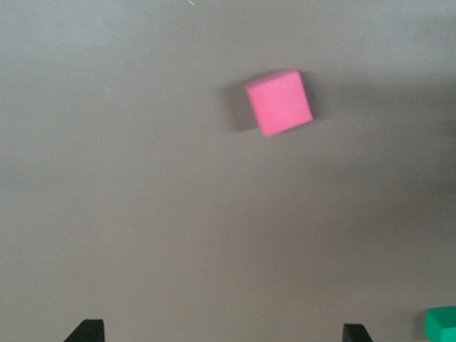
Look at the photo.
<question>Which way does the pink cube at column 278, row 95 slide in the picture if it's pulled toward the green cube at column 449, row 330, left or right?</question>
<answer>Right.</answer>
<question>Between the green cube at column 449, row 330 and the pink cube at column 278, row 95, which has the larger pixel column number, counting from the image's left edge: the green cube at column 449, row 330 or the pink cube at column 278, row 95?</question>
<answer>The green cube.</answer>
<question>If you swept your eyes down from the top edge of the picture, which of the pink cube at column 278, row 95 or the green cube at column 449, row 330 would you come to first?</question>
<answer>The pink cube.</answer>
